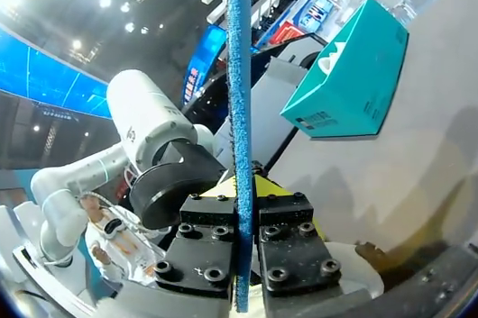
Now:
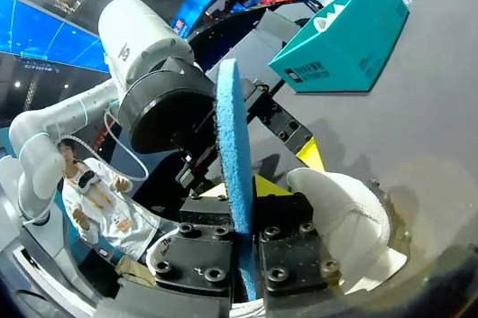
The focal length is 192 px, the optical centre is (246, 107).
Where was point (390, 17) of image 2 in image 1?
[389, 49]
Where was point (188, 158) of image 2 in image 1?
hidden
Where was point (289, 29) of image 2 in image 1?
[297, 73]
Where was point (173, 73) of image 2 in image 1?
[173, 165]
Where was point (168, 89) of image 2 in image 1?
[167, 184]
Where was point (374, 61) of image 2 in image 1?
[379, 101]
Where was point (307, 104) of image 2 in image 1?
[321, 150]
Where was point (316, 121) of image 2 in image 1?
[328, 170]
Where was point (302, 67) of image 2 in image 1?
[311, 116]
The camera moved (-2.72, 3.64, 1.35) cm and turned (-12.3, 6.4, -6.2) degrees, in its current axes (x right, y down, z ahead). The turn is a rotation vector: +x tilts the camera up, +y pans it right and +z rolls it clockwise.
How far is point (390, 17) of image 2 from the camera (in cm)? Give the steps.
Same point in image 1: (389, 49)
Lens distortion: too large to triangulate
Depth by eye: about 29.8 cm
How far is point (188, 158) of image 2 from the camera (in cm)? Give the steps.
Same point in image 1: hidden, so can't triangulate
Depth by eye: about 18.7 cm
